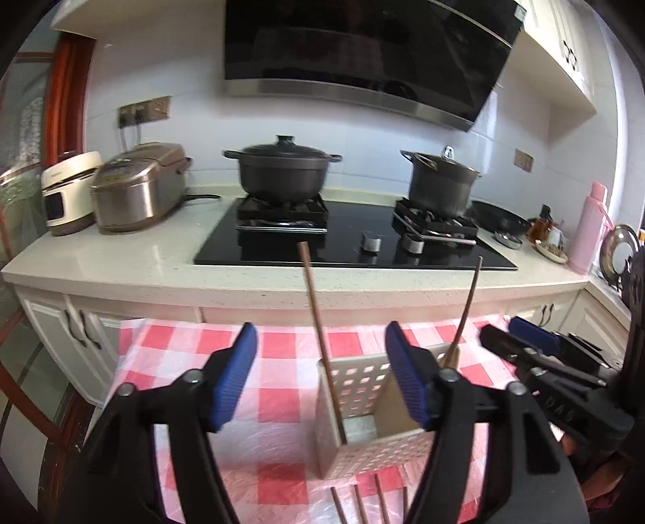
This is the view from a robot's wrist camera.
The camera is separated from the white perforated plastic utensil basket @ x=375, y=427 by 26.2 centimetres.
Measured from the camera, the spot at pixel x=449, y=303 is 44.3 centimetres away.
When the spot at pixel x=305, y=322 and the spot at pixel x=245, y=114 are compared by camera distance, the farther is the spot at pixel x=245, y=114.
The estimated depth of the spot at pixel x=231, y=215 from the camera is 63.6 centimetres.
The spot at pixel x=355, y=105 lies at roughly 76.3 centimetres from the camera.
The image puts the spot at pixel x=161, y=123 at a depth of 67.7 centimetres.
